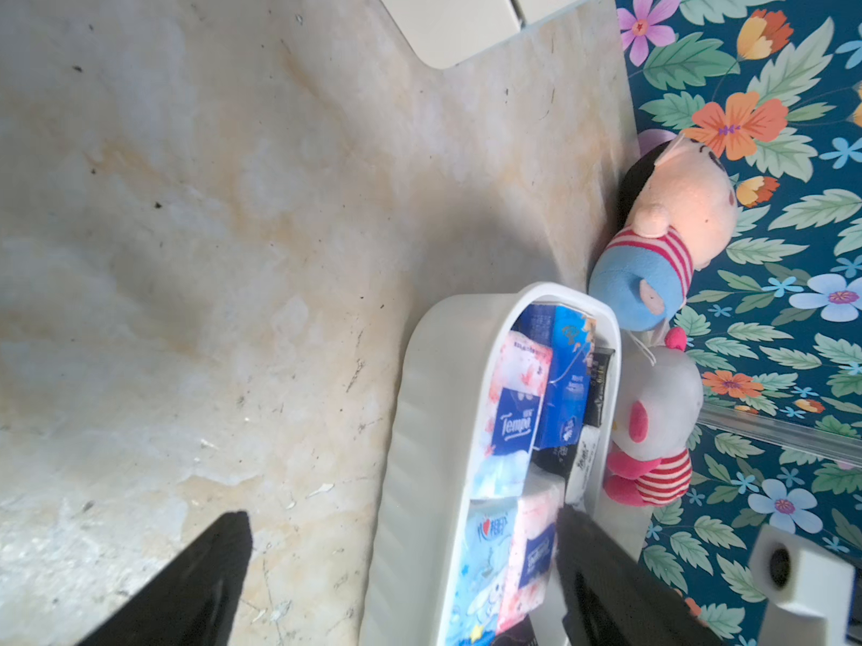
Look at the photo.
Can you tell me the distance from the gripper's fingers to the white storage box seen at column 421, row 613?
Close to 0.082 metres.
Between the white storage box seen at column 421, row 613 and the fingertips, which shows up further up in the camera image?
The fingertips are further up in the camera image.
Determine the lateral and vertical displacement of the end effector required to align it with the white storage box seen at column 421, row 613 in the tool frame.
It's 0.004 metres to the right and 0.079 metres down in the gripper's frame.
